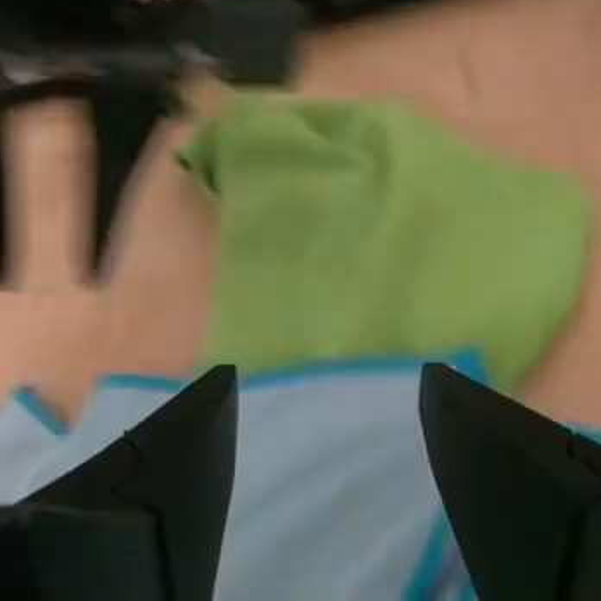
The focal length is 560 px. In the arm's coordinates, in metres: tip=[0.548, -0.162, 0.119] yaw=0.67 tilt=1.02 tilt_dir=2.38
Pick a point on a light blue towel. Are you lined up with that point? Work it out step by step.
Light blue towel: at (339, 534)
Spot straight below the gripper: (377, 523)
Error right in the picture ≈ -0.012 m
Error up in the picture ≈ -0.002 m
Picture right, in the arm's axes = (cos(yaw), sin(yaw)) = (cos(0.67), sin(0.67)) = (0.784, 0.621)
Picture up, in the arm's axes = (-sin(yaw), cos(yaw)) = (-0.621, 0.784)
Move = error right · picture right + error up · picture up = -0.012 · (0.784, 0.621) + (-0.002) · (-0.621, 0.784) = (-0.008, -0.009) m
Goal = tip + move = (0.548, -0.162) + (-0.008, -0.009) = (0.540, -0.171) m
Length of the move = √((-0.008)² + (-0.009)²) = 0.012 m
Lined up (within 0.02 m)? 0.012 < 0.02, so yes
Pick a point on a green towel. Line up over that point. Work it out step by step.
Green towel: at (404, 240)
Spot straight below the gripper: (377, 523)
Error right in the picture ≈ 0.025 m
Error up in the picture ≈ 0.102 m
Picture right, in the arm's axes = (cos(yaw), sin(yaw)) = (cos(0.67), sin(0.67)) = (0.784, 0.621)
Picture up, in the arm's axes = (-sin(yaw), cos(yaw)) = (-0.621, 0.784)
Move = error right · picture right + error up · picture up = 0.025 · (0.784, 0.621) + 0.102 · (-0.621, 0.784) = (-0.044, 0.095) m
Goal = tip + move = (0.548, -0.162) + (-0.044, 0.095) = (0.504, -0.067) m
Length of the move = √((-0.044)² + 0.095²) = 0.105 m
Already lined up (within 0.02 m)? 0.105 ≥ 0.02, so no
